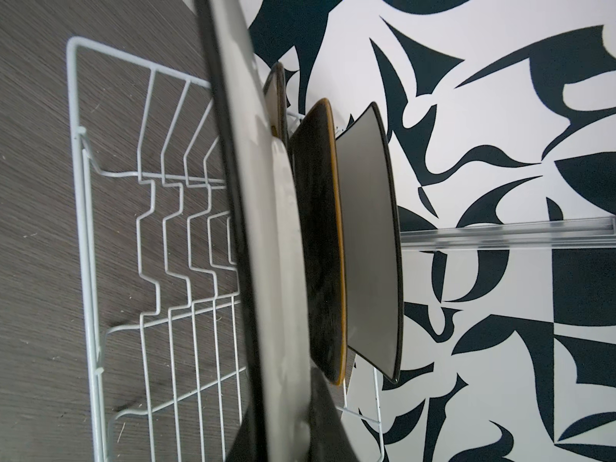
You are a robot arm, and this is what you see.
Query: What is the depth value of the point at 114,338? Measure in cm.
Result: approximately 24.9 centimeters
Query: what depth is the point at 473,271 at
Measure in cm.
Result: approximately 55.5 centimeters
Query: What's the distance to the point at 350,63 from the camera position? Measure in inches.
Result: approximately 14.7 inches
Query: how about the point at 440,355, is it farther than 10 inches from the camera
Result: yes
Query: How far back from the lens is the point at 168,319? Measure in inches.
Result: approximately 11.1 inches
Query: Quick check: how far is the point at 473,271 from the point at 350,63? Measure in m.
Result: approximately 0.447 meters
